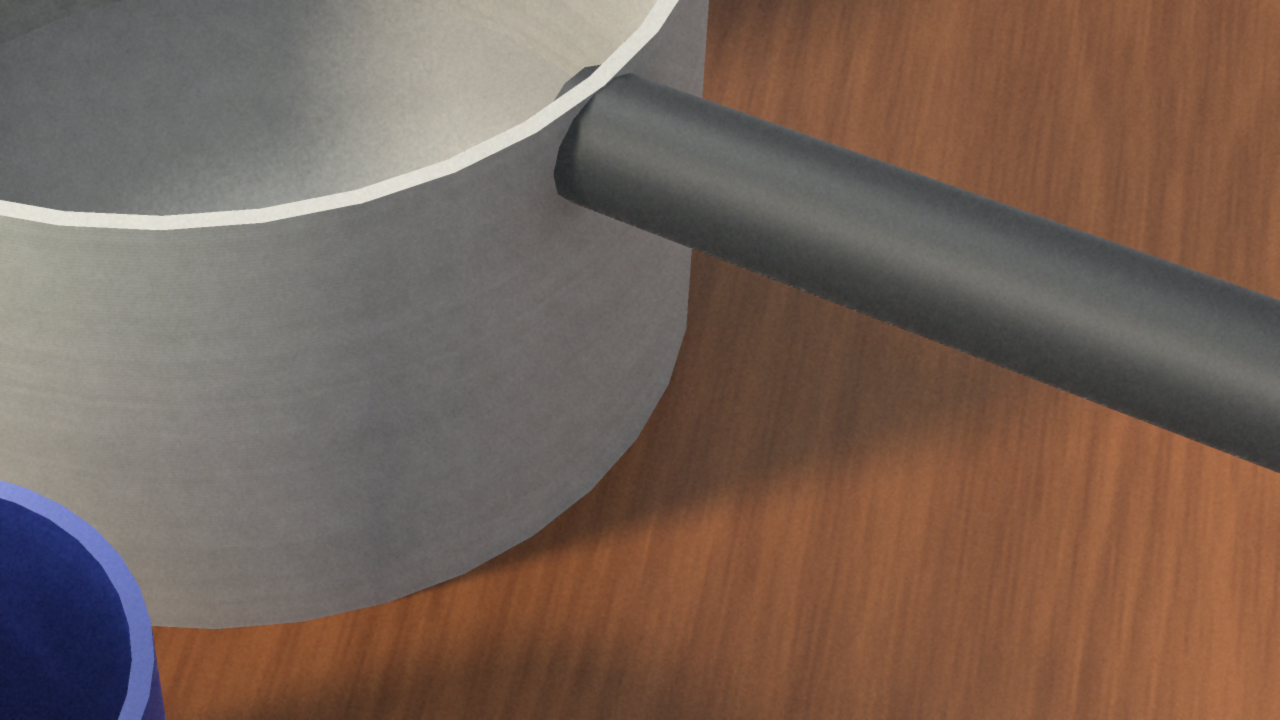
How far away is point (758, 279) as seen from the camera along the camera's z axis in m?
0.603

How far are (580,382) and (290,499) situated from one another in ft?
0.176

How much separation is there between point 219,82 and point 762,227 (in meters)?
0.189

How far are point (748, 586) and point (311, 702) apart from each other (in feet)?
0.250

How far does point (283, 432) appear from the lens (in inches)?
20.10

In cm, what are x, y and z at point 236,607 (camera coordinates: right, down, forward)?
(-6.7, 4.1, 54.1)

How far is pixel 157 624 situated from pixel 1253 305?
0.201 meters

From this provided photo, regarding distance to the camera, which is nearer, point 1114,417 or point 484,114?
point 1114,417

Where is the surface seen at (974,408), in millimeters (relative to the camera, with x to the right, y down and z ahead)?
(59, 9, 582)

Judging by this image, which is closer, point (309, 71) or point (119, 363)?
point (119, 363)

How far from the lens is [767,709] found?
53.5cm

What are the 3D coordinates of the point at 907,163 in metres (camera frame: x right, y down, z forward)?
(0.051, -0.038, 0.625)

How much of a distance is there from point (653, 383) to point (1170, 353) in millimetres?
152

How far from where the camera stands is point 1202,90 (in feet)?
2.102

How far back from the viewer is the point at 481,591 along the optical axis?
55.1 centimetres

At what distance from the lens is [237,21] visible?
0.645 meters

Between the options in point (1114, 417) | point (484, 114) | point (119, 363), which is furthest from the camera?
point (484, 114)

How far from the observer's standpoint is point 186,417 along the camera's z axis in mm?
505

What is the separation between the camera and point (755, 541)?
0.560 m

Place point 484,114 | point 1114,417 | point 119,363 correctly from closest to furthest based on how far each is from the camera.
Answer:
point 119,363
point 1114,417
point 484,114

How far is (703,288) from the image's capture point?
60.1 cm

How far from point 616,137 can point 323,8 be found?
17.2cm
